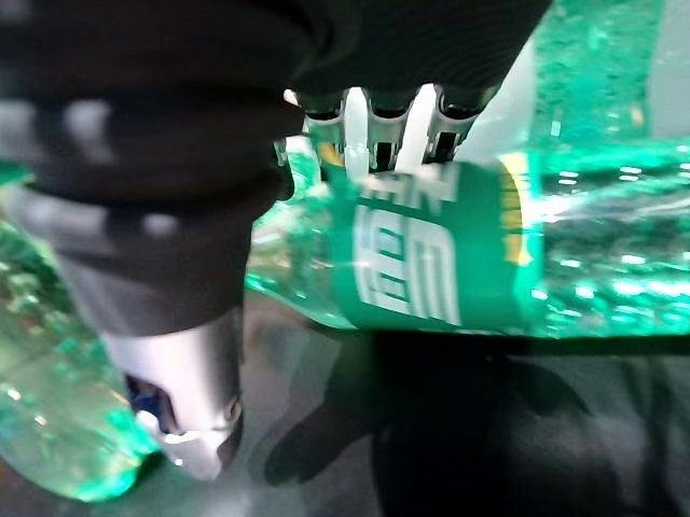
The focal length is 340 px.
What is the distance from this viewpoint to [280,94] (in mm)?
58

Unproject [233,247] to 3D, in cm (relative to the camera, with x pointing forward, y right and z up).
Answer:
(6.2, -1.7, 0.5)

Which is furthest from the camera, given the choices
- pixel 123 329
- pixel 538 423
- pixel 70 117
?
pixel 538 423

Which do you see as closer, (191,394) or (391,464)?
(191,394)

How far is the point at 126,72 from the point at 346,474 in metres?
0.138

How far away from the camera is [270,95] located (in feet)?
0.182

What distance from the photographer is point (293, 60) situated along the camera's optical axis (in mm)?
54

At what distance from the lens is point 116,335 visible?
6.4cm

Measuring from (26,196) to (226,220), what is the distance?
2.8cm

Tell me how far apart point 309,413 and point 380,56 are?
0.126m

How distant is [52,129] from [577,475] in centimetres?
16.7

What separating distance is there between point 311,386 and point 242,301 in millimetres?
84

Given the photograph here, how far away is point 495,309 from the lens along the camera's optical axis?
10.0 cm

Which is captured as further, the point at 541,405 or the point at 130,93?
the point at 541,405

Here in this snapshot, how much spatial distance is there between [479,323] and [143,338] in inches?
3.61

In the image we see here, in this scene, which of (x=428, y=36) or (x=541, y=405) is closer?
(x=428, y=36)

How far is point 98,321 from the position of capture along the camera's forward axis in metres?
0.062

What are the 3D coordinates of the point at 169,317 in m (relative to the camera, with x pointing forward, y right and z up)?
(0.063, -0.029, -0.008)

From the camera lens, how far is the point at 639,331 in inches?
4.43

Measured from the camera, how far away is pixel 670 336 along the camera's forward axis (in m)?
0.120

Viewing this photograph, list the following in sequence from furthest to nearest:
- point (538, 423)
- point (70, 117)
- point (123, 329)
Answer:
point (538, 423) → point (123, 329) → point (70, 117)

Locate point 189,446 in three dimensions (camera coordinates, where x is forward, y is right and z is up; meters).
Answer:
(0.082, -0.033, -0.041)

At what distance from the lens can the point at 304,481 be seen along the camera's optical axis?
131mm
